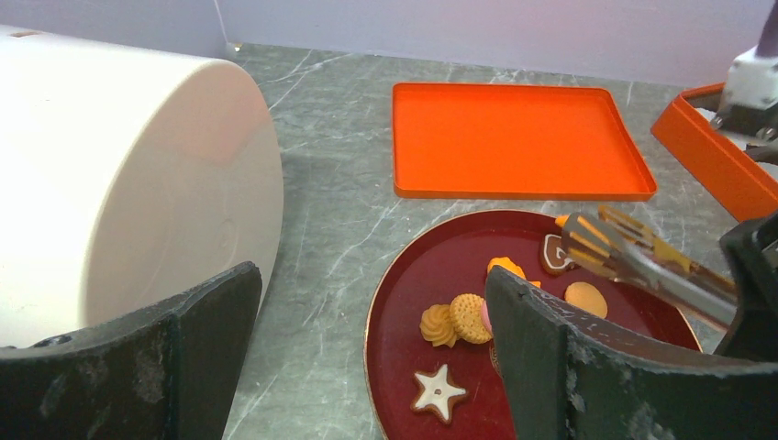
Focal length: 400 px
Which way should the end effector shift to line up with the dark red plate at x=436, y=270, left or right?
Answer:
right
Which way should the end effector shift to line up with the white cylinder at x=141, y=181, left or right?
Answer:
left
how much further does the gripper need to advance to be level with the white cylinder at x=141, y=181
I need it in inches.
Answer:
1.9
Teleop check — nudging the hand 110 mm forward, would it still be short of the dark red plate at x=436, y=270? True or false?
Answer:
True
